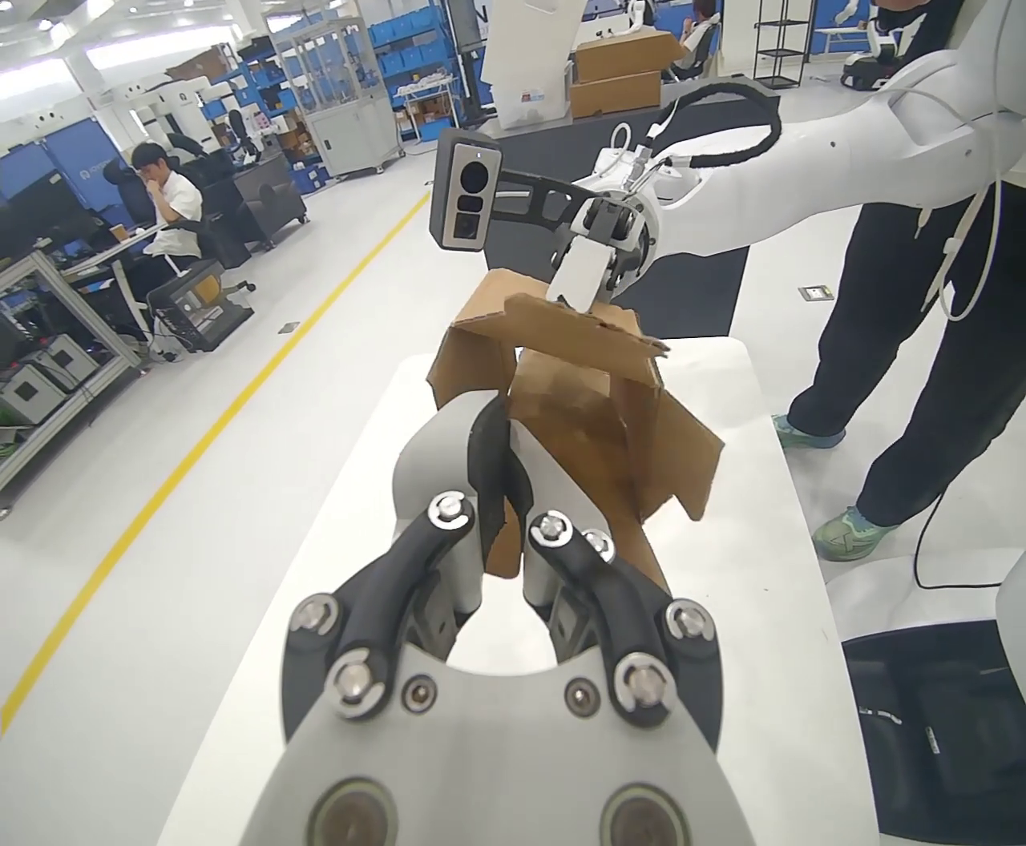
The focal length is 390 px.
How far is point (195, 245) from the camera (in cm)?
261.5
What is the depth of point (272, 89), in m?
4.53
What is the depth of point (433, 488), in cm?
9.8
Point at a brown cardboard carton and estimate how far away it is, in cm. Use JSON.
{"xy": [643, 51], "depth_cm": 79.8}
